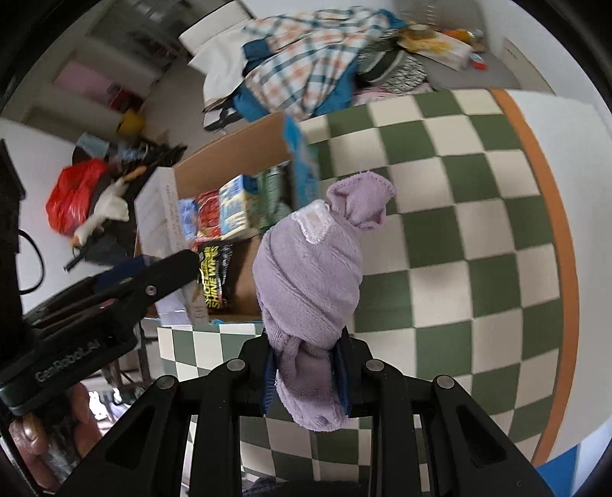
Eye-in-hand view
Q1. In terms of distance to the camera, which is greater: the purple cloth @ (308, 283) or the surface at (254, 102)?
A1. I think the surface at (254, 102).

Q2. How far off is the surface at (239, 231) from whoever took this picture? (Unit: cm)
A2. About 32.4 cm from the camera.

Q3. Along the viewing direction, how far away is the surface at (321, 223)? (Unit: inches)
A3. I'd estimate 3.3 in.

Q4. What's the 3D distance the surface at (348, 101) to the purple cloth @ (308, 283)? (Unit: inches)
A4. approx 33.3 in

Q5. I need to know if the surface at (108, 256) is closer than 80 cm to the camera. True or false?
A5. False.

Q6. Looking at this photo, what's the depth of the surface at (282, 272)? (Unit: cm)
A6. I'd estimate 8.8 cm.

